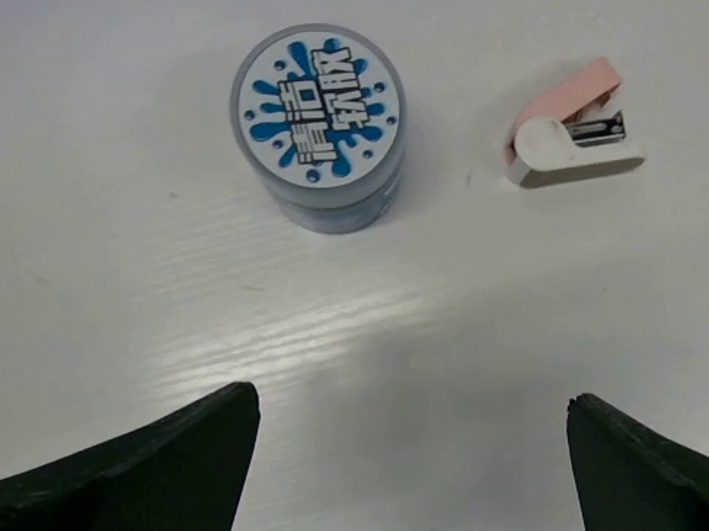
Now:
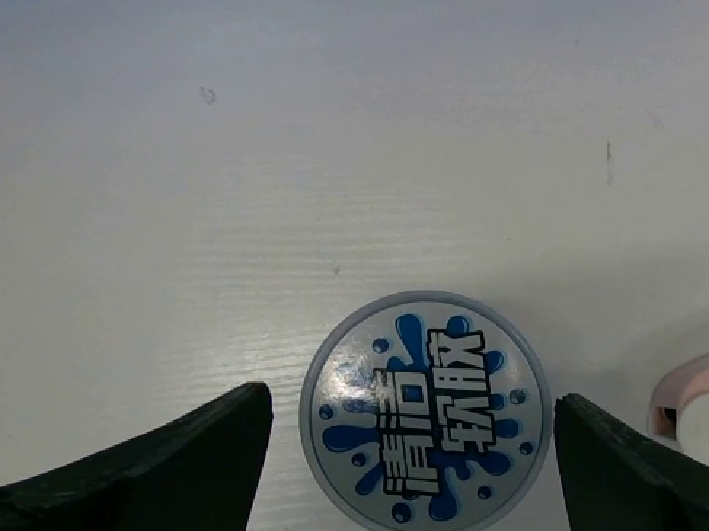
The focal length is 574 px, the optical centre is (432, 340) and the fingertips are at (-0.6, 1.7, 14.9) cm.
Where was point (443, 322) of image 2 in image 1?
[320, 44]
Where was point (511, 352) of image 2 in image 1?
[371, 58]
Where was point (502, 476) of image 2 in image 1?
[378, 141]
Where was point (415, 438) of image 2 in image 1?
[314, 124]
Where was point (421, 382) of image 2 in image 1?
[312, 86]
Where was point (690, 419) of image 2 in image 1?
[523, 135]
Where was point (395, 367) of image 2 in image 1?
[292, 78]
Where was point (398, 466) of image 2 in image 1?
[305, 145]
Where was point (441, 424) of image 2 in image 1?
[330, 112]
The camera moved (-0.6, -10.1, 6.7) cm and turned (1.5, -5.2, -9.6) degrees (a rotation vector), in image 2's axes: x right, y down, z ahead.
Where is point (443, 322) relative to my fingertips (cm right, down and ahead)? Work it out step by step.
Same point in image 1: (320, 44)
Lens distortion: small
With the camera's turn undone = (320, 44) rotated by (-1.5, 5.2, 9.6) degrees = (422, 56)
Disparity in y = 56 - 322 = -266 px
Pixels from centre = 56 - 340 = -284 px
Depth = (focal length * move down - pixels from centre * move ahead) / disparity = (574 * (-10.1) - (-284) * 6.7) / (-266) = (-5797.4 - (-1902.8)) / (-266) = -3894.6 / (-266) = 14.6 cm
Right of the camera = (x - centre x) * depth / focal length = (443 - 432) * 14.6 / 574 = 0.3 cm
Down from the camera = (y - centre y) * depth / focal length = (322 - 340) * 14.6 / 574 = -0.5 cm
Offset = (right, down, depth) - fingertips = (0.3, -0.5, 14.6) - (-0.6, 1.7, 14.9) = (0.9, -2.2, -0.3) cm
Between the fingers? maybe
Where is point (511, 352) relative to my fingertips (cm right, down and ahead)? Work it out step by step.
Same point in image 1: (371, 58)
Lens distortion: small
With the camera's turn undone = (371, 58) rotated by (-1.5, 5.2, 9.6) degrees = (469, 75)
Disparity in y = 75 - 352 = -277 px
Pixels from centre = 75 - 340 = -265 px
Depth = (focal length * move down - pixels from centre * move ahead) / disparity = (574 * (-10.1) - (-265) * 6.7) / (-277) = (-5797.4 - (-1775.5)) / (-277) = -4021.9 / (-277) = 14.5 cm
Right of the camera = (x - centre x) * depth / focal length = (511 - 432) * 14.5 / 574 = 2.0 cm
Down from the camera = (y - centre y) * depth / focal length = (352 - 340) * 14.5 / 574 = 0.3 cm
Offset = (right, down, depth) - fingertips = (2.0, 0.3, 14.5) - (-0.6, 1.7, 14.9) = (2.6, -1.4, -0.4) cm
Between the fingers? maybe
